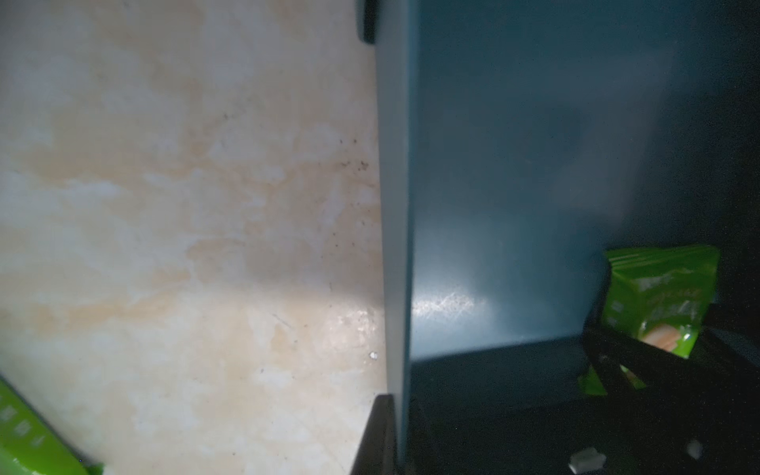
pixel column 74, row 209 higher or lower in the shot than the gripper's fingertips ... higher
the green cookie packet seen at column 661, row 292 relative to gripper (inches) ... right 4.8 / up 0.7 / forward 1.3
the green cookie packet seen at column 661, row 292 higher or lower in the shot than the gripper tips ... higher
